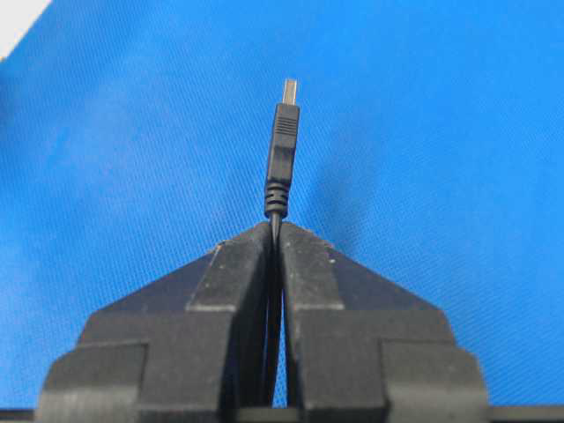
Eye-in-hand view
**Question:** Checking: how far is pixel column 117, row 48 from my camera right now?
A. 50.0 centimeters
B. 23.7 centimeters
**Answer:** B

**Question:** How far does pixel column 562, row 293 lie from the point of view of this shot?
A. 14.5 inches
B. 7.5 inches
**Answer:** B

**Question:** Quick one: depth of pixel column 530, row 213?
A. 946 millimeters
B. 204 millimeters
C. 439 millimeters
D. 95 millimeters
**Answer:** B

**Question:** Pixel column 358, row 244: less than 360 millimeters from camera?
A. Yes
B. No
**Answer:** A

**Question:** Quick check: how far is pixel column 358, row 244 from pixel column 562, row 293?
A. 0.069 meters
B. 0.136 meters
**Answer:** A

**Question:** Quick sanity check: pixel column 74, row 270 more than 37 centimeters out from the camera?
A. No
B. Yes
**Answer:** A

